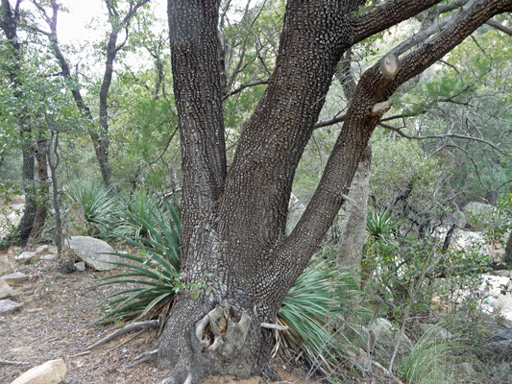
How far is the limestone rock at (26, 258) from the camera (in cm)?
550.8
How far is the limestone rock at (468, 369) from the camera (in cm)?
428.1
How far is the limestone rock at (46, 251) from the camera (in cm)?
585.9
